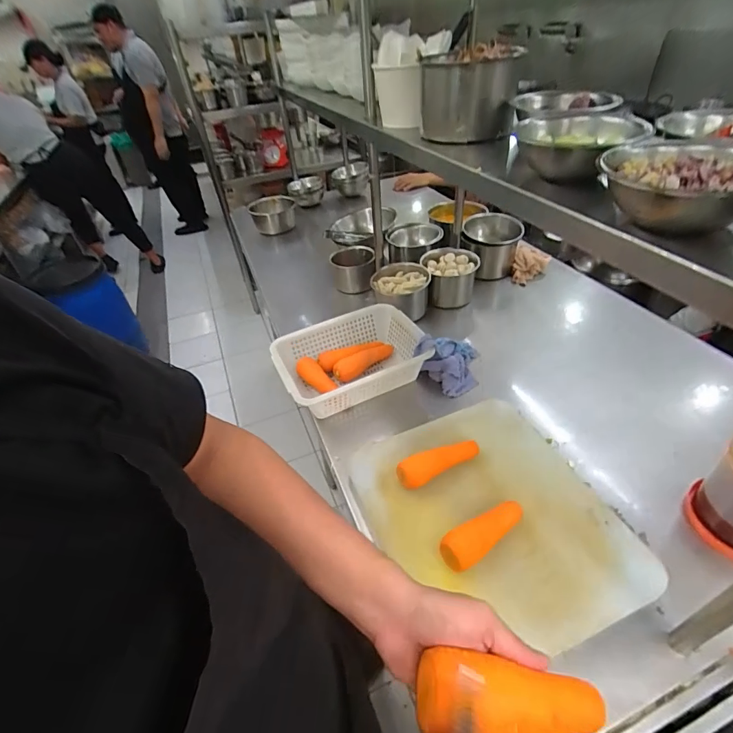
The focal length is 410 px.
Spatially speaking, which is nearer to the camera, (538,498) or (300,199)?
(538,498)

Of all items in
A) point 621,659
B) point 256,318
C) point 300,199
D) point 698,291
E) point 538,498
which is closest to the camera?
point 621,659

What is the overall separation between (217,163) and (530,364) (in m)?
1.745

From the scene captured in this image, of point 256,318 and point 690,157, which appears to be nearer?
point 690,157

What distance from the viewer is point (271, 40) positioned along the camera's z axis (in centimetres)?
134.6

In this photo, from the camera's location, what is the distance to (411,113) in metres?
0.751

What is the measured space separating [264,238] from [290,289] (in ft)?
0.743

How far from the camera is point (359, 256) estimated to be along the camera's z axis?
124.3 centimetres

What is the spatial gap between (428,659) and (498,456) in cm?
45.3

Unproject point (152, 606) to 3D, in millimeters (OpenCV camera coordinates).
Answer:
(-120, 134, 229)

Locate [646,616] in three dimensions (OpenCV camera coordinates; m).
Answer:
(0.375, 0.336, 0.548)

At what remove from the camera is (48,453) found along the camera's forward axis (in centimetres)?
19.8

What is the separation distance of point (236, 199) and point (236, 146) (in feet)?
0.831

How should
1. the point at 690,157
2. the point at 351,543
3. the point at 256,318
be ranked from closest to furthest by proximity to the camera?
the point at 351,543 < the point at 690,157 < the point at 256,318

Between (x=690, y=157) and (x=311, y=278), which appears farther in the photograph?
(x=311, y=278)

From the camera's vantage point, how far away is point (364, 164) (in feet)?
5.819

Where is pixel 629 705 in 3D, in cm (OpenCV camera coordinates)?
(30.7, 39.6, 47.6)

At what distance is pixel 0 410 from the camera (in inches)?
7.61

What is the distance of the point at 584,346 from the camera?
0.910m

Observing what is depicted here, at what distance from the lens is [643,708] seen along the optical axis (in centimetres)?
47.4

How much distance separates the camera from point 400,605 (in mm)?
332

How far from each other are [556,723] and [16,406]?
0.388m

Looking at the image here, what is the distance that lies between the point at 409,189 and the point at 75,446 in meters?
1.880
